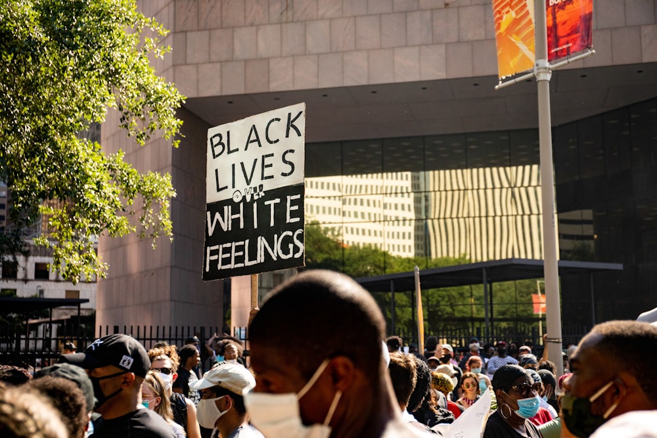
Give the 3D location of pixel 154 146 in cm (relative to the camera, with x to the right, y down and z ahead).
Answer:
(-731, -304, 3500)

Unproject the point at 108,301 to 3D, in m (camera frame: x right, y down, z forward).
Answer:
(-10.03, 3.75, 37.97)

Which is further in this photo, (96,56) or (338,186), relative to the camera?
(338,186)

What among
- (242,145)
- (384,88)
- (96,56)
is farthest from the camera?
(384,88)

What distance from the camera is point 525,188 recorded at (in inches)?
1558

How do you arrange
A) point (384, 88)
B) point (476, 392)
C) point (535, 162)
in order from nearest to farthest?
point (476, 392) → point (384, 88) → point (535, 162)

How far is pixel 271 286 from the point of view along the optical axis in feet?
136

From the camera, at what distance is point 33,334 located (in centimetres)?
6381

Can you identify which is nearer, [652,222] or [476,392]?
[476,392]

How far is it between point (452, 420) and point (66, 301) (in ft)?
57.6

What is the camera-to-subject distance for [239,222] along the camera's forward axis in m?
6.90

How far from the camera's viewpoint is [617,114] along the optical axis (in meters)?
36.0

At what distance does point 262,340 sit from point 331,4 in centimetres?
3129

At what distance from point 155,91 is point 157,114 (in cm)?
65

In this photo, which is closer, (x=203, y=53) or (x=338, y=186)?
(x=203, y=53)

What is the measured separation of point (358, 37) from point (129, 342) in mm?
28451

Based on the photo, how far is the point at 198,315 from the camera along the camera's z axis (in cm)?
3572

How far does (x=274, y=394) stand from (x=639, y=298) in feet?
116

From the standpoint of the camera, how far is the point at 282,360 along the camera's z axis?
2037mm

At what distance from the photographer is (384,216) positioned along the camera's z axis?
40.8 m

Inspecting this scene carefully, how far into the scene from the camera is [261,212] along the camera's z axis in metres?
6.80

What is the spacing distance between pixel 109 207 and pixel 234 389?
12.0m

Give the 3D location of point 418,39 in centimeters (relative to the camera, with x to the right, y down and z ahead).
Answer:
(340, -676, 3136)
